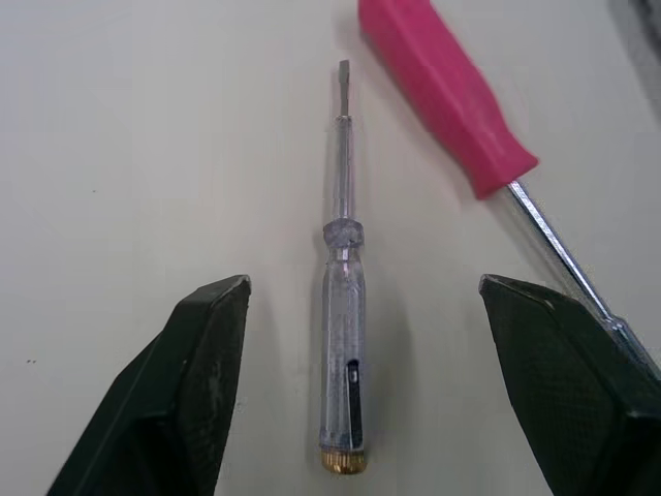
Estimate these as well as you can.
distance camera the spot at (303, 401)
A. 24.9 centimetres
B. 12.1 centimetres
B.
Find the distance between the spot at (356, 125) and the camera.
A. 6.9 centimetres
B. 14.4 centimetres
B.
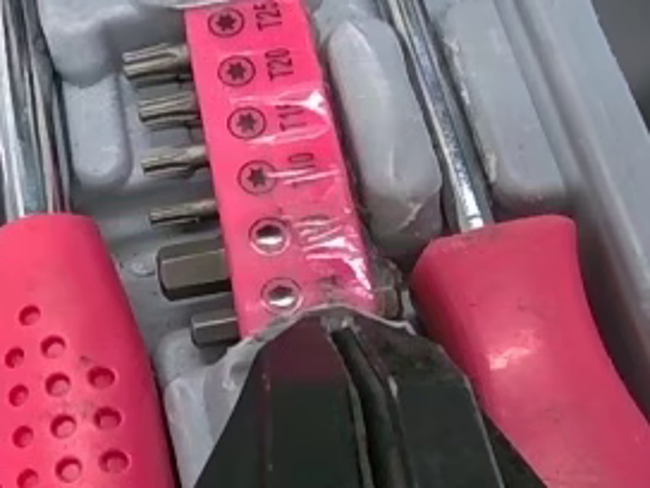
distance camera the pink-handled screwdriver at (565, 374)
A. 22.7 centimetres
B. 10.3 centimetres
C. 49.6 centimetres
B.
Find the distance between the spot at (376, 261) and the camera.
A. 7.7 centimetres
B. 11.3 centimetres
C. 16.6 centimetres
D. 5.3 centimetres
B.
